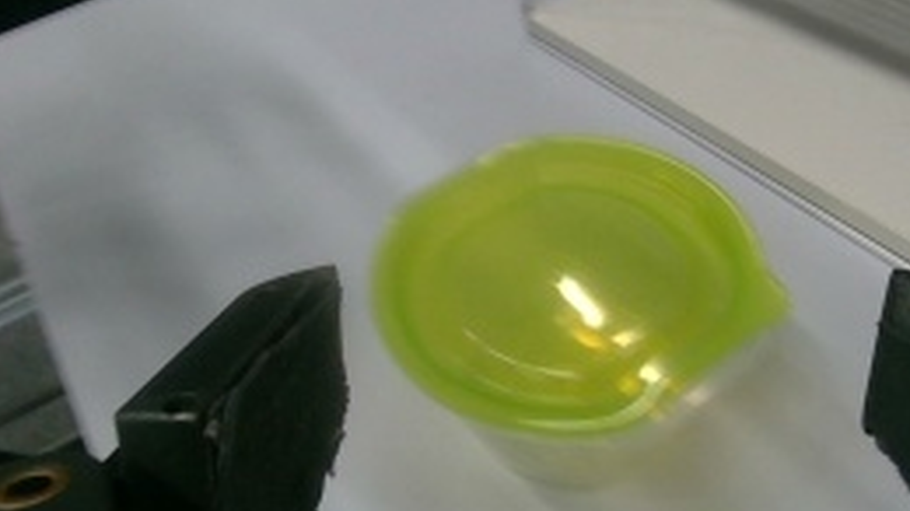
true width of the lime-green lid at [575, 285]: 10 centimeters
